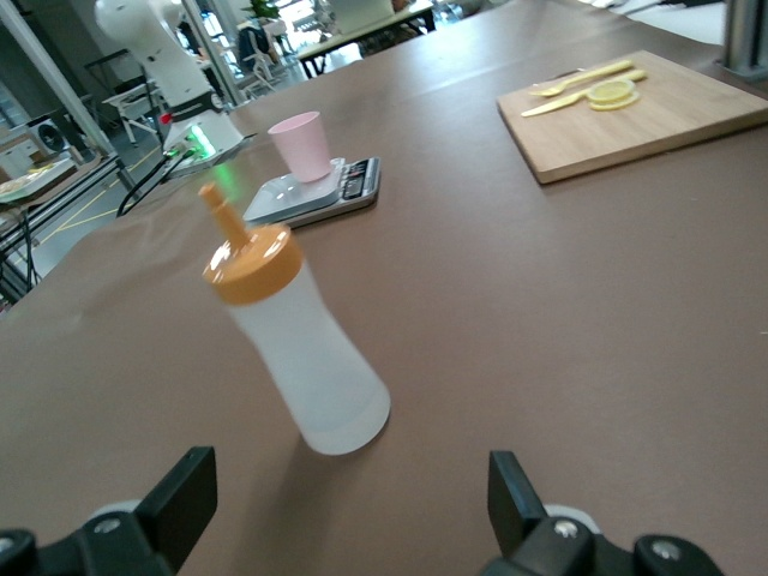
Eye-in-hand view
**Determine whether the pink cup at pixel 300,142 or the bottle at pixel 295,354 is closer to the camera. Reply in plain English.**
Pretty sure it's the bottle.

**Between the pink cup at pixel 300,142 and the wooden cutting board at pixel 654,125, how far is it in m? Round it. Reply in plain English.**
Around 0.44 meters, point to point.

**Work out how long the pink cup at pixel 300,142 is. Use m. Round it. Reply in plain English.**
0.10 meters end to end.

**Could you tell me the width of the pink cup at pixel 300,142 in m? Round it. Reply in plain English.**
Around 0.07 meters across.

